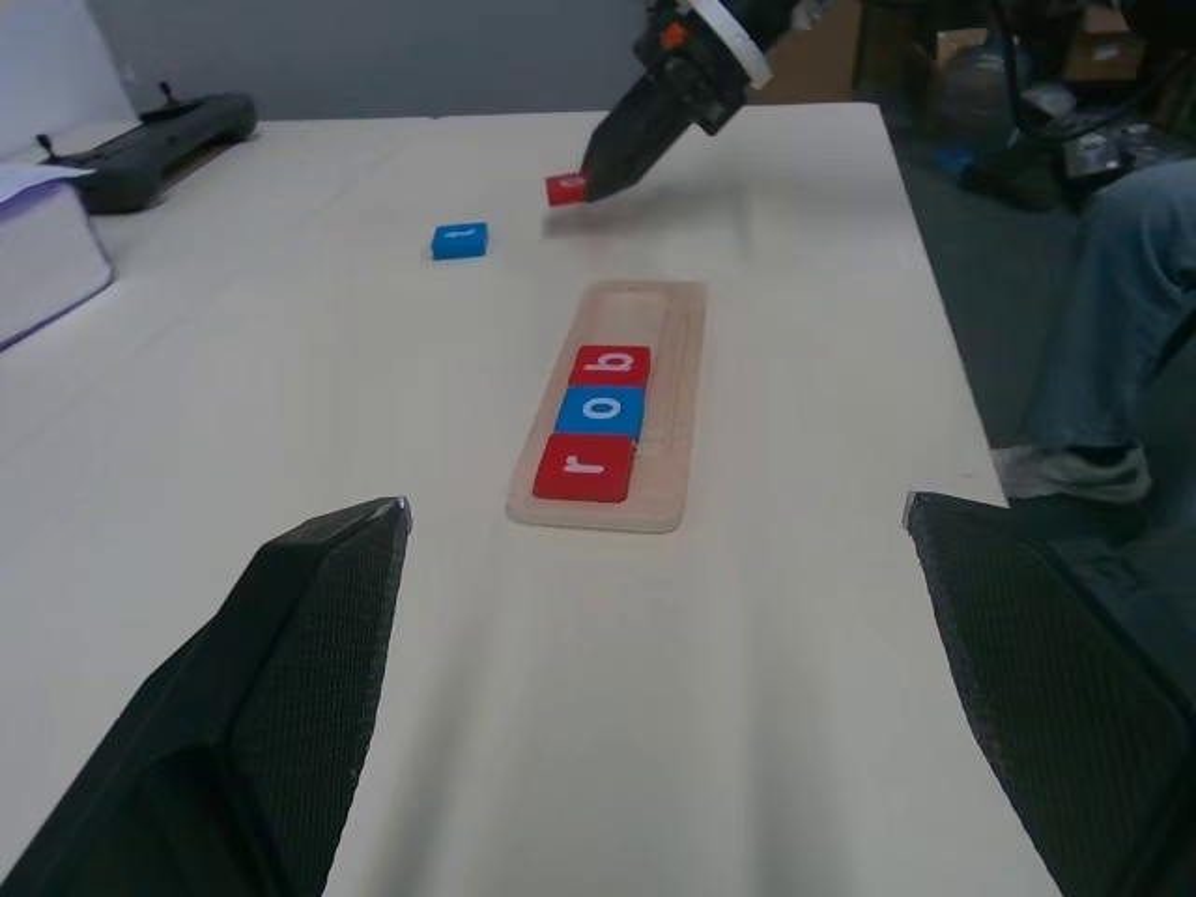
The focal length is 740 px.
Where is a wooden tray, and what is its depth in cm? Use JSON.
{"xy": [638, 313], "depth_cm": 36.0}
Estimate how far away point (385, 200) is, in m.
0.53
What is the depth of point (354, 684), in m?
0.08
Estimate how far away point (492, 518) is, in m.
0.26
